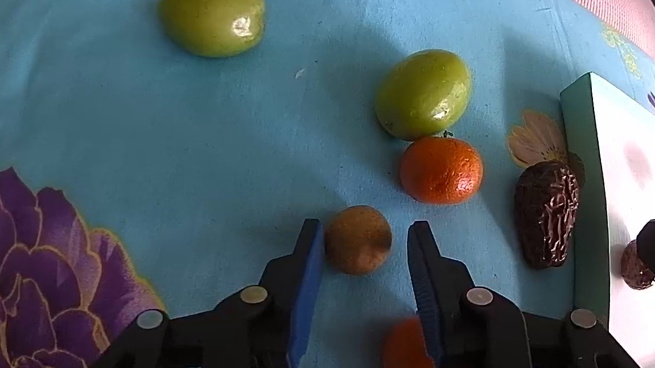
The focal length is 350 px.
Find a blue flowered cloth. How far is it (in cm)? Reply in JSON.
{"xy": [93, 174], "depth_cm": 10.7}
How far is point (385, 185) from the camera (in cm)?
15.1
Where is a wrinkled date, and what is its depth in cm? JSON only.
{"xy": [548, 187], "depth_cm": 15.7}
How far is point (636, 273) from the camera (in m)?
0.157
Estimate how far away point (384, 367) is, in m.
0.109
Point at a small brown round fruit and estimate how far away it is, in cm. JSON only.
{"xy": [358, 235], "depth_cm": 11.9}
